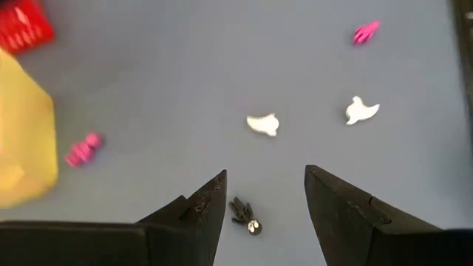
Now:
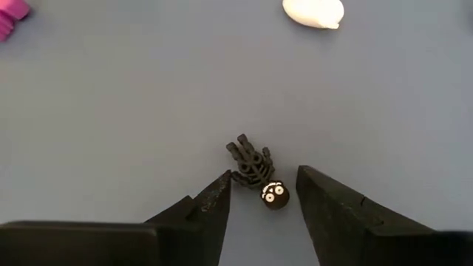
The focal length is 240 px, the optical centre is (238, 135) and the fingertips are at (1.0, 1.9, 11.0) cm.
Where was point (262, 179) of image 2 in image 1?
[247, 220]
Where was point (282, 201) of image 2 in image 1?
[258, 230]
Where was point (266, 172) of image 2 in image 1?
[249, 216]
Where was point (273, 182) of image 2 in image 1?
[253, 220]
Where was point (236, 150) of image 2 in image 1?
[233, 206]
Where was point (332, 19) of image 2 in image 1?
[273, 131]
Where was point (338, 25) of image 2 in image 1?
[276, 133]
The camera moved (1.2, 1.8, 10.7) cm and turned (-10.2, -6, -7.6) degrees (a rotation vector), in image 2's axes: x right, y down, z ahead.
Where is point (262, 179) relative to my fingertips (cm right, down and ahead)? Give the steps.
In image 1: (247, 220)
Lens distortion: small
With the camera's turn undone = (247, 220) rotated by (10.2, 6, 7.6) degrees = (263, 177)
Shift in y = 177 − 179 = -2 px, too small to triangulate
Depth by eye ≈ 9.8 cm
Right of the camera = (x − centre x) × depth / focal length = (262 − 238) × 9.8 / 240 = 1.0 cm
Down from the camera = (y − centre y) × depth / focal length = (179 − 135) × 9.8 / 240 = 1.8 cm
Offset = (right, down, depth) − fingertips = (1.0, 1.8, 9.8) − (1.0, 1.9, 11.0) = (0.0, -0.1, -1.2) cm
Between the fingers? yes
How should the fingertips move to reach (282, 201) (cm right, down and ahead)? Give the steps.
In image 1: (258, 230)
Lens distortion: small
With the camera's turn undone = (258, 230) rotated by (10.2, 6, 7.6) degrees = (272, 188)
Shift in y = 188 − 201 = -13 px
Pixels from centre = 188 − 135 = 53 px
Depth = (focal length × move down − pixels from centre × move ahead) / shift = (240 × 1.8 − 53 × 10.7) / (-13) = (432 − 567.1) / (-13) = -135.1 / (-13) = 10.4 cm
Right of the camera = (x − centre x) × depth / focal length = (282 − 238) × 10.4 / 240 = 1.9 cm
Down from the camera = (y − centre y) × depth / focal length = (201 − 135) × 10.4 / 240 = 2.9 cm
Offset = (right, down, depth) − fingertips = (1.9, 2.9, 10.4) − (1.0, 1.9, 11.0) = (0.9, 1.0, -0.6) cm
Between the fingers? yes
